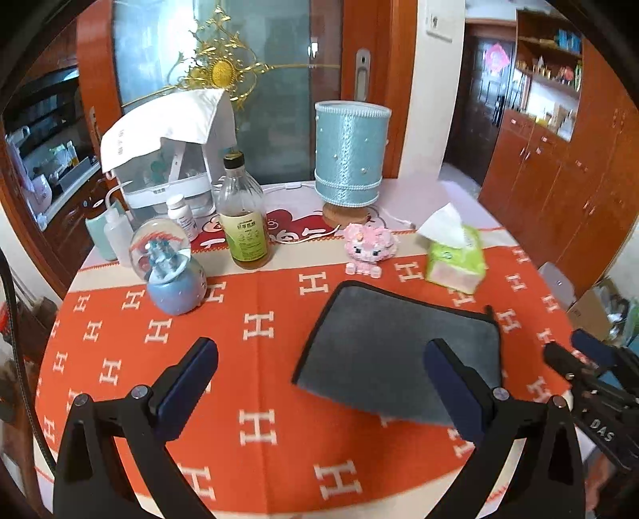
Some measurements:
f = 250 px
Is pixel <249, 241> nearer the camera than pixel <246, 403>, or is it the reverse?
Pixel <246, 403>
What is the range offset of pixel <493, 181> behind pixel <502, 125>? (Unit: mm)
309 millimeters
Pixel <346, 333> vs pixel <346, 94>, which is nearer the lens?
Pixel <346, 333>
